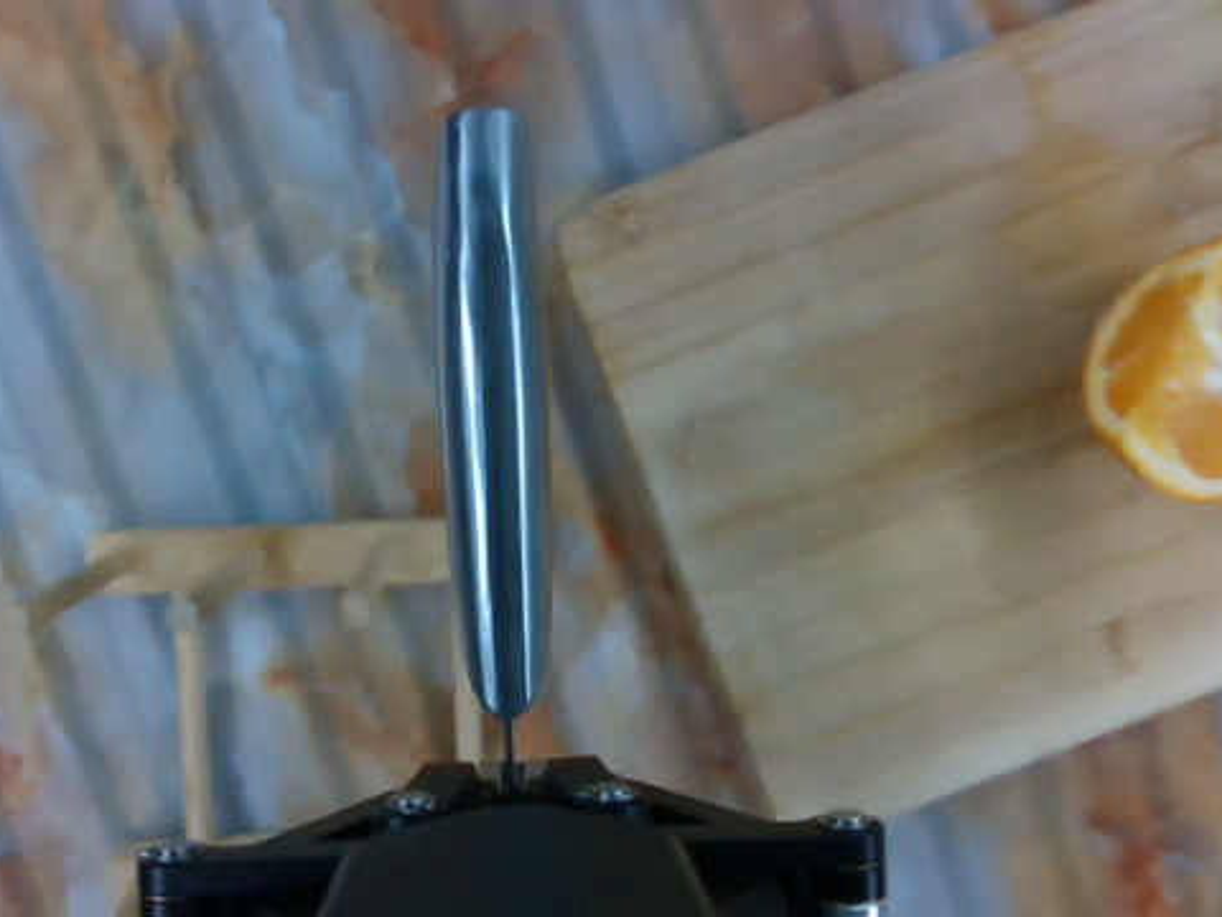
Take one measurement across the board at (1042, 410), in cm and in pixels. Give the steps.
Actual span ≈ 23.3 cm
Endpoints: (916, 75), (1155, 709)
Span in pixels = √((1155 - 916)² + (709 - 75)²) = 678 px
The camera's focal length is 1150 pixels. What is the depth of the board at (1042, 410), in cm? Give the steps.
Depth = focal length · actual span / span in pixels = 1150 · 23.3 / 678 = 39.5 cm
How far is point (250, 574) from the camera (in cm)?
40.3
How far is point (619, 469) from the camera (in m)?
0.408
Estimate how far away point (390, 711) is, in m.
0.414
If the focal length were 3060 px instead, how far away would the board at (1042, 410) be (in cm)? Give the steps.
Depth = focal length · actual span / span in pixels = 3060 · 23.3 / 678 = 105.2 cm
